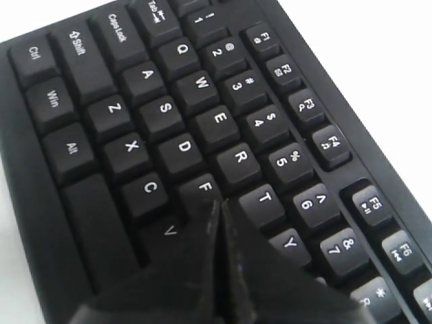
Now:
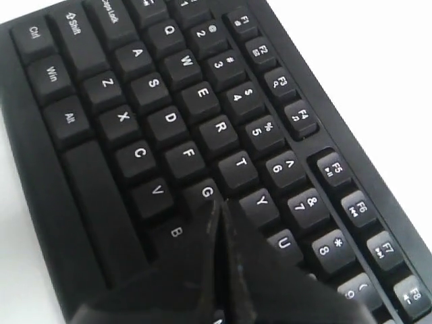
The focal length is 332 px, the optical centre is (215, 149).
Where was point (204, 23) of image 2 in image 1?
[221, 41]
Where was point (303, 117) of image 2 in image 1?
[334, 144]
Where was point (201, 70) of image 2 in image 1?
[218, 93]
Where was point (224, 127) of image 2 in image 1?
[245, 156]
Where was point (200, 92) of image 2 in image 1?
[217, 117]
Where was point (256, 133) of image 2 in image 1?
[281, 163]
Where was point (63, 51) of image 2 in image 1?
[65, 73]
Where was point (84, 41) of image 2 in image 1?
[88, 62]
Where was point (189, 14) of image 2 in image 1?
[204, 31]
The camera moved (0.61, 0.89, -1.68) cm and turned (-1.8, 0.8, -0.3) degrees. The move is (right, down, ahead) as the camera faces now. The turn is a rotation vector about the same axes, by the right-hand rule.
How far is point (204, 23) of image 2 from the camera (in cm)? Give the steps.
Same point in image 1: (221, 41)
Lens distortion: small
Corrected for the turn = (221, 41) rotated by (1.8, -0.8, 0.3) degrees = (217, 29)
Parallax in x = 217 - 204 = 13 px
Pixels from centre = 217 - 215 = 2 px
Depth = (focal length × move right - pixels from centre × move ahead) / parallax = (332 × 0.61 - 2 × (-1.68)) / 13 = (202.52 - (-3.36)) / 13 = 205.88 / 13 = 15.8 cm
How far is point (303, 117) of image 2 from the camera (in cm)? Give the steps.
Same point in image 1: (334, 144)
Lens distortion: small
Corrected for the turn = (334, 144) rotated by (1.8, -0.8, 0.3) degrees = (329, 134)
Parallax in x = 329 - 303 = 26 px
Pixels from centre = 329 - 215 = 114 px
Depth = (focal length × move right - pixels from centre × move ahead) / parallax = (332 × 0.61 - 114 × (-1.68)) / 26 = (202.52 - (-191.52)) / 26 = 394.04 / 26 = 15.2 cm
